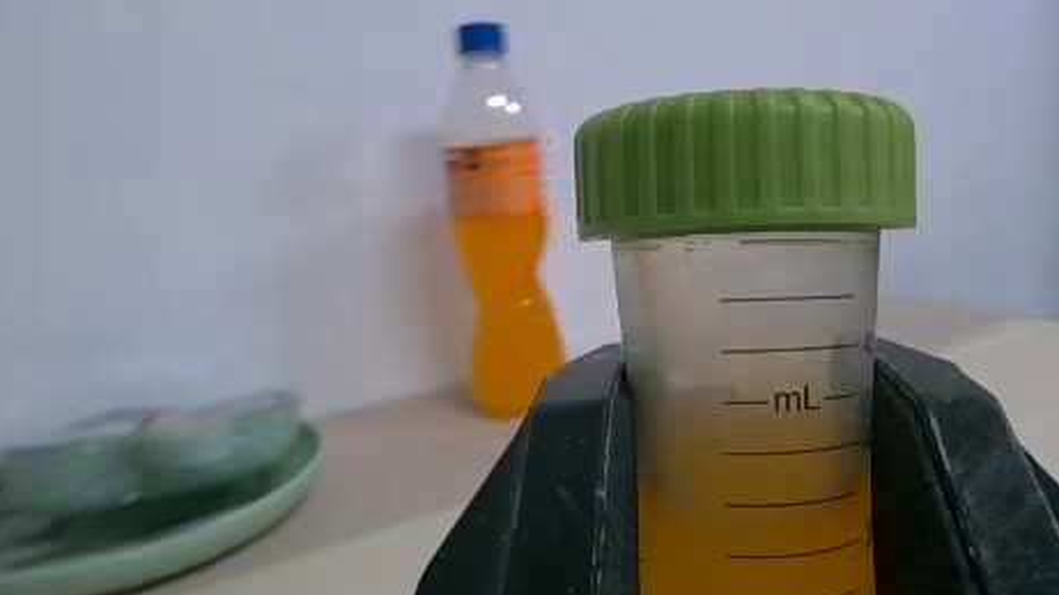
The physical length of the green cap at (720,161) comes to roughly 32 millimeters.
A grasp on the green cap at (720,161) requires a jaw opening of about 12 millimeters.
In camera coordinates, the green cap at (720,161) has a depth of 79 millimeters.
